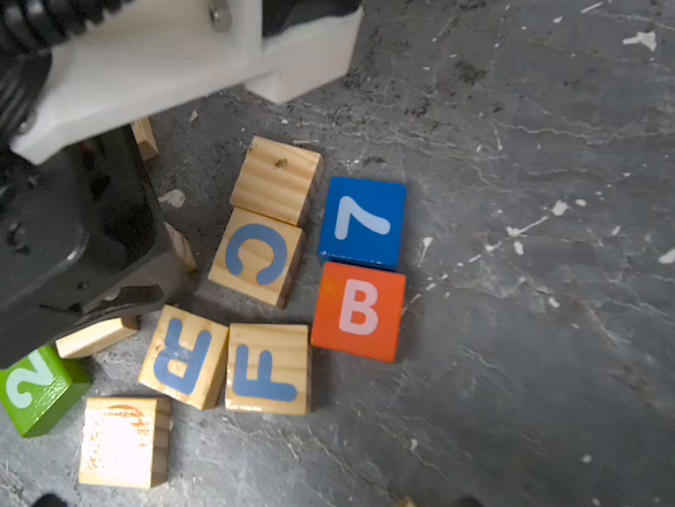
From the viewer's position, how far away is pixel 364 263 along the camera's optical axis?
0.182 m

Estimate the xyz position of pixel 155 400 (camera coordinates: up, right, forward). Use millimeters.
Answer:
(-52, -70, 177)

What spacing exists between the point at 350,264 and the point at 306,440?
6.3 cm

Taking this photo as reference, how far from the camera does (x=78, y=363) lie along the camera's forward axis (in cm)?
19.2

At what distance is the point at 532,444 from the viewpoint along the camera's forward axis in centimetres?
17.8

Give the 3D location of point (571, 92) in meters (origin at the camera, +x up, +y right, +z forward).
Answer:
(0.059, 0.089, 0.205)

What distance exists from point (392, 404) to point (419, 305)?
0.116 ft

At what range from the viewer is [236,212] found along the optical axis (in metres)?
0.191

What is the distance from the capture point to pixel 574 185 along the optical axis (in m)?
0.197

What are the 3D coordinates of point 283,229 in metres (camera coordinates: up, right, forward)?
(0.009, -0.023, 0.187)

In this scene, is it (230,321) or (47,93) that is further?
(230,321)

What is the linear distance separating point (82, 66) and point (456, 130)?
150mm

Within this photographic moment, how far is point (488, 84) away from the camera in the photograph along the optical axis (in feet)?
0.687

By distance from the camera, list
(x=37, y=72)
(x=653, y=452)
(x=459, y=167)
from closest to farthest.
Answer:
(x=37, y=72) → (x=653, y=452) → (x=459, y=167)

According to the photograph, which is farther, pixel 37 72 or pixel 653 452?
pixel 653 452

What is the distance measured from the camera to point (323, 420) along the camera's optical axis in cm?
18.3

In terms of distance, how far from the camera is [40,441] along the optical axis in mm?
191

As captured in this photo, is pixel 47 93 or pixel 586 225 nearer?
pixel 47 93

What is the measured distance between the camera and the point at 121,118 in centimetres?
9.8

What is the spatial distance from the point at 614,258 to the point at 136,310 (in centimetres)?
17.2

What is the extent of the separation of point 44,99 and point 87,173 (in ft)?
0.054

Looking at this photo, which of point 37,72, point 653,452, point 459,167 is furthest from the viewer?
point 459,167

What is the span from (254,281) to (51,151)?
0.322ft
